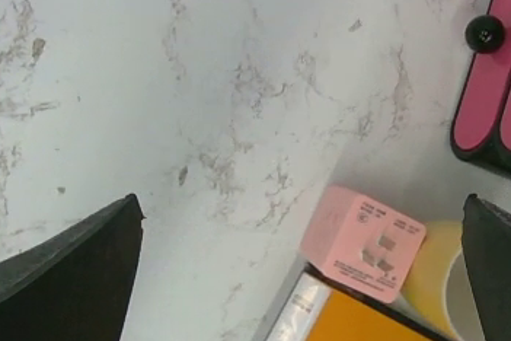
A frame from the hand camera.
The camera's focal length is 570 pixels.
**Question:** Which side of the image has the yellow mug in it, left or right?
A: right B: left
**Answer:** A

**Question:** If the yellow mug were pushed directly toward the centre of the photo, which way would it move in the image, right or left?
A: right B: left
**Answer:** B

